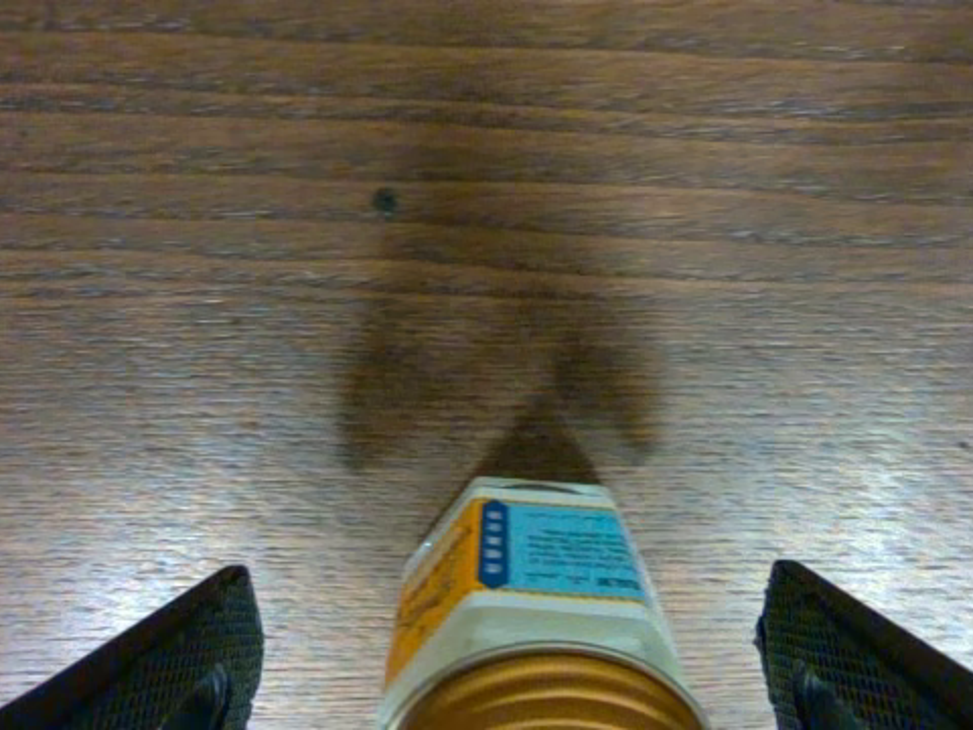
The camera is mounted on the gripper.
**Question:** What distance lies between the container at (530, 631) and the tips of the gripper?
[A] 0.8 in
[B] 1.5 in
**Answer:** A

